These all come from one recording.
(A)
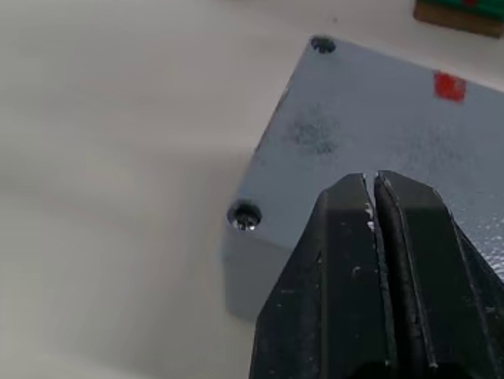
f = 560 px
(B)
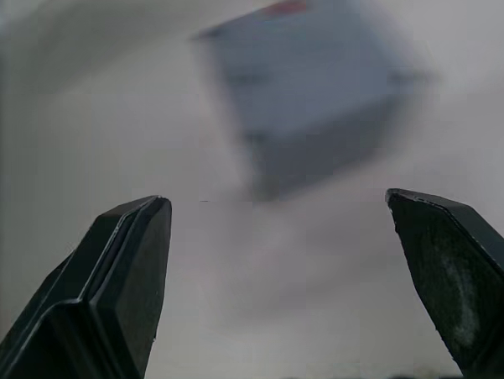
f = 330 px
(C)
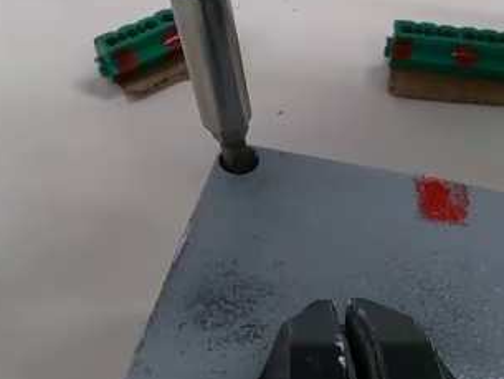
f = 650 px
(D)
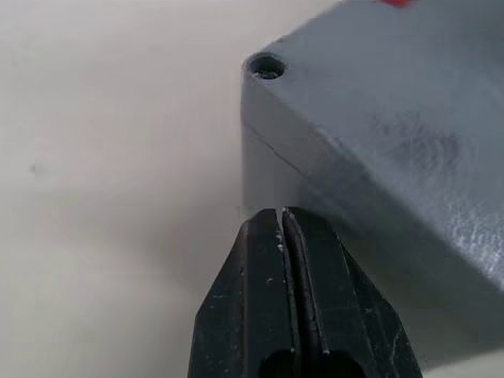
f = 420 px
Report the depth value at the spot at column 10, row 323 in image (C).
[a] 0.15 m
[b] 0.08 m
[a]
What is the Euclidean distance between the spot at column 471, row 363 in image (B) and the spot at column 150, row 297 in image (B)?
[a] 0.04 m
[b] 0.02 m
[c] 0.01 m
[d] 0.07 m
[d]
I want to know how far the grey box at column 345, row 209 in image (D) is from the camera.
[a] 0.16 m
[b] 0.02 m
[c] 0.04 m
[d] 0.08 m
[d]
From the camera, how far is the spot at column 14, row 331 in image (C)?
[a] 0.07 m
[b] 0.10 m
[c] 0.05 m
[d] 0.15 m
[d]
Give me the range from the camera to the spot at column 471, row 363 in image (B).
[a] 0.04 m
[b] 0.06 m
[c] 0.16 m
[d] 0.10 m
[b]
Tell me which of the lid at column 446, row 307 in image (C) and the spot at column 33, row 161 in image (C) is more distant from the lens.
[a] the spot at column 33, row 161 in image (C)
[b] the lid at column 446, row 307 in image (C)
[a]
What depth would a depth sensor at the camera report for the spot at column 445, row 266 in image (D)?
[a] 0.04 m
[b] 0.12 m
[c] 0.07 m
[c]
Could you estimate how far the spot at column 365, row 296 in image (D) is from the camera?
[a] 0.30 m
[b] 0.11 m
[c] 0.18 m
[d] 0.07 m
[d]
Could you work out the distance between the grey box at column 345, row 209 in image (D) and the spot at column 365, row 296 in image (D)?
0.02 m.
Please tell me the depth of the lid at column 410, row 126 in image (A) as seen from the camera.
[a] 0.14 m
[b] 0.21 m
[a]
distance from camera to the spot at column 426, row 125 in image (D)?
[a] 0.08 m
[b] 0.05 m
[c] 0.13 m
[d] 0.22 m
[a]
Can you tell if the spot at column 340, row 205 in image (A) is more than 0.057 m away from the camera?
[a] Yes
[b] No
[a]
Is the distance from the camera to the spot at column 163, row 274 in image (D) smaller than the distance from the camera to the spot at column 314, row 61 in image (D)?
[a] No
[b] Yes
[a]
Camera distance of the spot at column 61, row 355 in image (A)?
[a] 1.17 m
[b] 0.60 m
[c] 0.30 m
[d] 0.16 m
[d]
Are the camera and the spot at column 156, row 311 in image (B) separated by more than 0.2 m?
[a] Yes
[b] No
[b]
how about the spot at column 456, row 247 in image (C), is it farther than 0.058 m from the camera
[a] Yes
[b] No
[a]
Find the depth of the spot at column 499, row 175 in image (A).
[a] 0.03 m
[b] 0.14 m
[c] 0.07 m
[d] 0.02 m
[b]
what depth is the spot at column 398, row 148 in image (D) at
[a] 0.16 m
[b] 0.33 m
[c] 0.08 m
[c]
